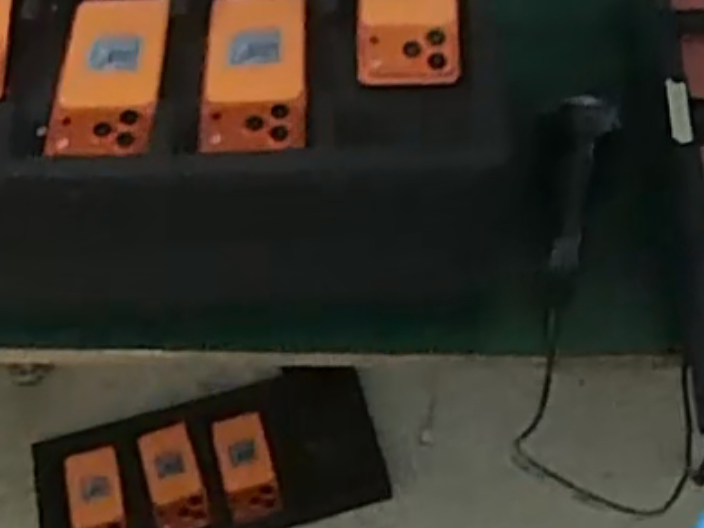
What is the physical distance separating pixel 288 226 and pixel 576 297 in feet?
0.736

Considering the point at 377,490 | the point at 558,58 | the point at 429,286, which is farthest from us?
the point at 377,490

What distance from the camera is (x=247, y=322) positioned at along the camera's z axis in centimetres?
79.4

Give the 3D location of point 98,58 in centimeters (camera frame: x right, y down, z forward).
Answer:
(-19.1, -15.6, 78.4)

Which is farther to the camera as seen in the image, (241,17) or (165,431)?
(165,431)

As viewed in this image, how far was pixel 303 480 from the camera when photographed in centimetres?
148.1

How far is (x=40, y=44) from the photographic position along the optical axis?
2.710 feet

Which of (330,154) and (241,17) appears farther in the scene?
(241,17)

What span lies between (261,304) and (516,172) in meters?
0.219

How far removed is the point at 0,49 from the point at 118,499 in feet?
2.773

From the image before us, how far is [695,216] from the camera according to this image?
2.582 ft

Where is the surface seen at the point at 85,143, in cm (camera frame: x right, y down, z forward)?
(-18.7, -8.5, 73.3)

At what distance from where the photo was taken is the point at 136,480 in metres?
1.489

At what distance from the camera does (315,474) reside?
4.875 feet

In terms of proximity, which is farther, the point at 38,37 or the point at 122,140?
the point at 38,37

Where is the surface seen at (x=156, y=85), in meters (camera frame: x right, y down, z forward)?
(-0.146, -0.133, 0.772)

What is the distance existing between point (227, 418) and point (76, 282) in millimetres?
775

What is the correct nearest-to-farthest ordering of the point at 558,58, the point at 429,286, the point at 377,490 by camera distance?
the point at 429,286 < the point at 558,58 < the point at 377,490

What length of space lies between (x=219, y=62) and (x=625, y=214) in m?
0.332

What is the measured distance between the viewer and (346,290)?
78.8 centimetres

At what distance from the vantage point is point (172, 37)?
797 mm

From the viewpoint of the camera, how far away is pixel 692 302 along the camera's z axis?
0.771 meters

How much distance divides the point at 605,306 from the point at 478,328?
0.097m
